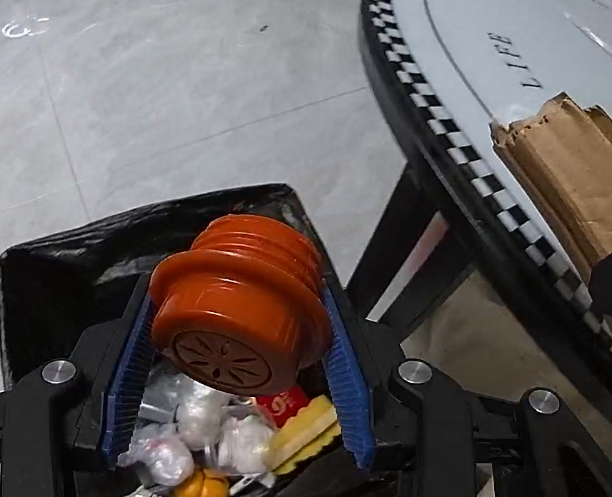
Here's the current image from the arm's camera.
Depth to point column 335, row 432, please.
approximately 48.3 cm
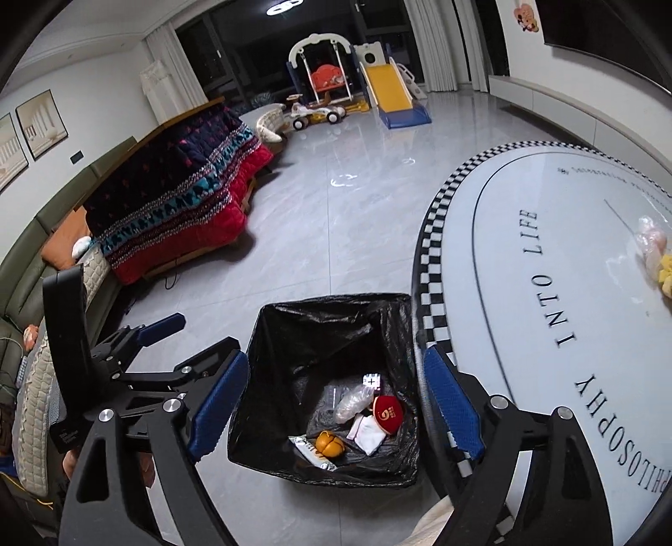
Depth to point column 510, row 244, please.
approximately 23.6 cm
